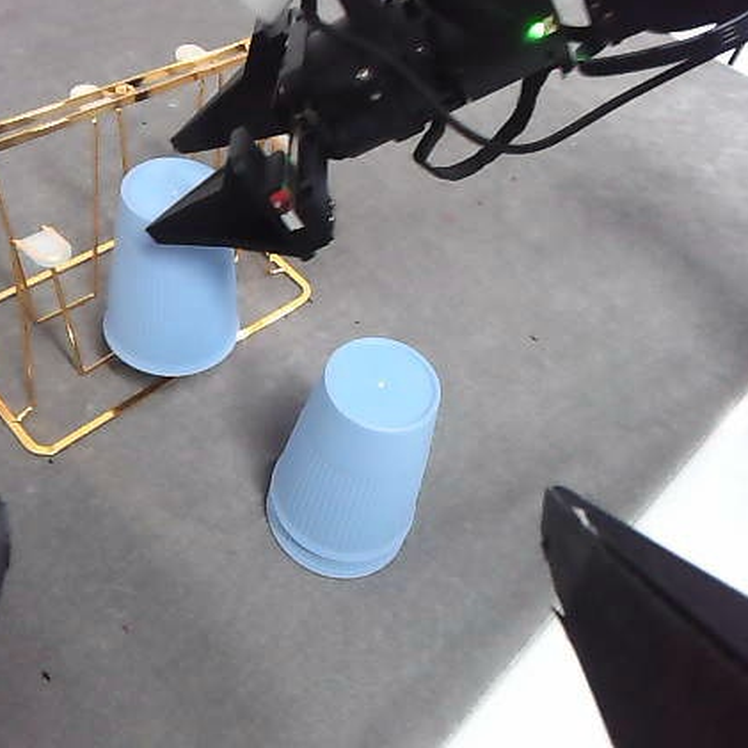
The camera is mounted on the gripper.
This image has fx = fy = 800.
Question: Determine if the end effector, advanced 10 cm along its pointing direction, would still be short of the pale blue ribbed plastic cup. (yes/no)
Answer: Yes

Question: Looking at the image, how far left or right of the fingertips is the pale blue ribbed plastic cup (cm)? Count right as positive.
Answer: -5.7

